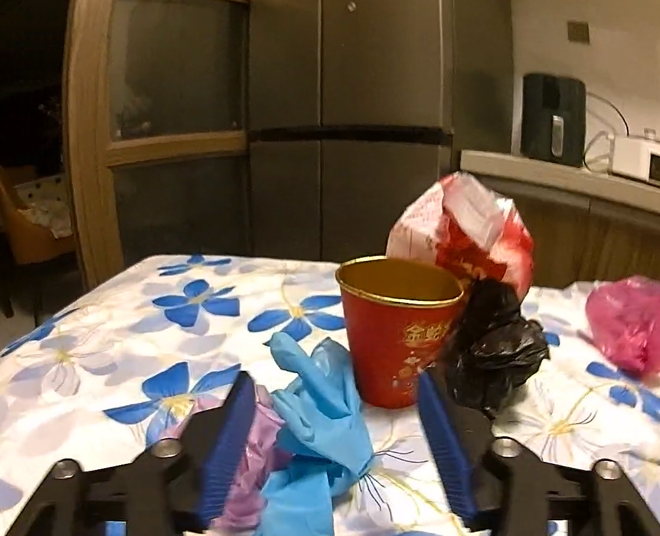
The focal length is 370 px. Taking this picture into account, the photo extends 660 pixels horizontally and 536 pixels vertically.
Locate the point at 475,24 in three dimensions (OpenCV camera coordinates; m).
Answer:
(0.396, -0.681, 0.793)

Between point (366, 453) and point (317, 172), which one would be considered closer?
point (366, 453)

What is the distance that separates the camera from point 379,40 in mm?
770

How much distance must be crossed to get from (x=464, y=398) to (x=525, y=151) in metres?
1.09

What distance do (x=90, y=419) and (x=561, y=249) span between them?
0.92 metres

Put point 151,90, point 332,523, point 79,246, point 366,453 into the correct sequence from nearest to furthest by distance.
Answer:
point 332,523
point 366,453
point 79,246
point 151,90

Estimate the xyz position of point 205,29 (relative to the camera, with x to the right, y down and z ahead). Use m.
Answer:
(-0.434, -0.837, 1.028)

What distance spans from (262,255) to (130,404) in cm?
110.9

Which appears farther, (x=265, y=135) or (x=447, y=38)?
(x=265, y=135)

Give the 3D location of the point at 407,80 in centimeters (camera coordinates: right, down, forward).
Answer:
(17.8, -43.9, 76.3)

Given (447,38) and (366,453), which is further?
(447,38)

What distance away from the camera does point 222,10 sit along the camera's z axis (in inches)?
40.82

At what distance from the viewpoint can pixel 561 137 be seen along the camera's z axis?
34.65 inches

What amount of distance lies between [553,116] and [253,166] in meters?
0.99

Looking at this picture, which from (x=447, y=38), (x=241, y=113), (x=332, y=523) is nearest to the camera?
(x=332, y=523)

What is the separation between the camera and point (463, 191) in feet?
0.79

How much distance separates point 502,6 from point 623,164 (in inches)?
27.17

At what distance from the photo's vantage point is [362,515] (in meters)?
0.14

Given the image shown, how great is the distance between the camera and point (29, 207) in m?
1.37

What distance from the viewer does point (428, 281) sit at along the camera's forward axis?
0.23 m

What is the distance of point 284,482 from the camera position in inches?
5.36

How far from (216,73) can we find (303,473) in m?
1.32

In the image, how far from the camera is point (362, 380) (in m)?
0.23
